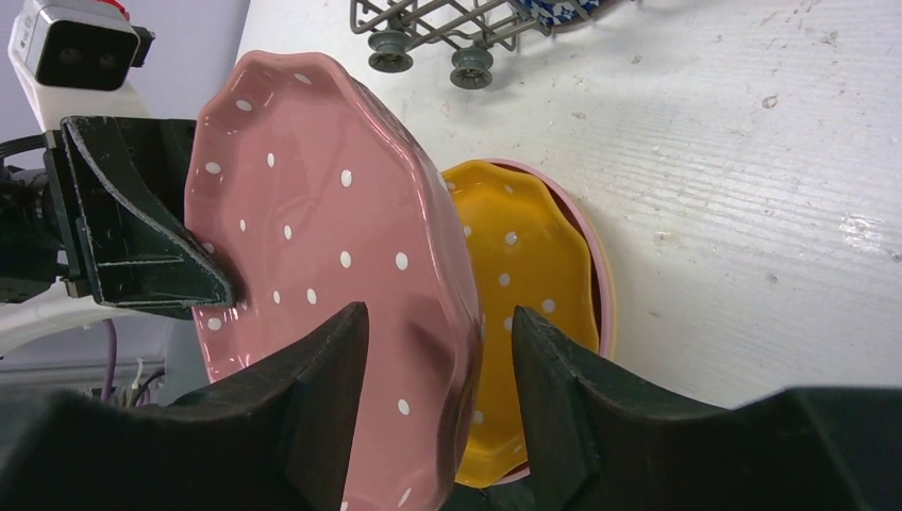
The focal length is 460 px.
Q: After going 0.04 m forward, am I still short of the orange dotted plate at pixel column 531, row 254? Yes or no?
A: yes
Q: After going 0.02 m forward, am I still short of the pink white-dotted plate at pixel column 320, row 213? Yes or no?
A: yes
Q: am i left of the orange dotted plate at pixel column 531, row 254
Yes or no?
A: yes
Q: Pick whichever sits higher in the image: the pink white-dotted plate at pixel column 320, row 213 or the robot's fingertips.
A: the pink white-dotted plate at pixel column 320, row 213
